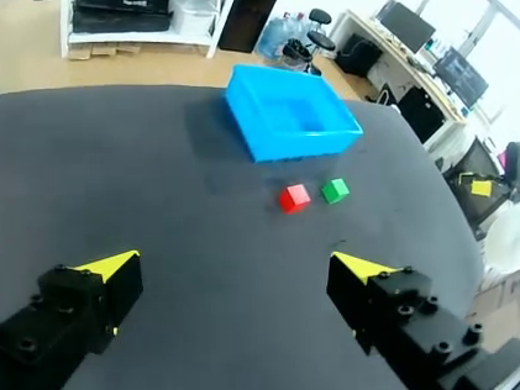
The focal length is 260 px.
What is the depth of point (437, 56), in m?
2.360
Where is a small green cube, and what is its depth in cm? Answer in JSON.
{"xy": [336, 191], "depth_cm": 39.5}
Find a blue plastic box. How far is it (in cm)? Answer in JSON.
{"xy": [289, 112], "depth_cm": 51.7}
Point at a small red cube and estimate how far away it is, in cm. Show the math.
Pixel: (294, 198)
Opposite edges: (280, 205), (307, 192)
Apparent size = √((307 − 280)² + (205 − 192)²) = 30 px
Real size ≈ 4.3 cm
Distance = focal length × real size / apparent size = 260 × 4.3 / 30 = 37.3 cm
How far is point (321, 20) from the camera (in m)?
2.077
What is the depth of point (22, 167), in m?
0.253
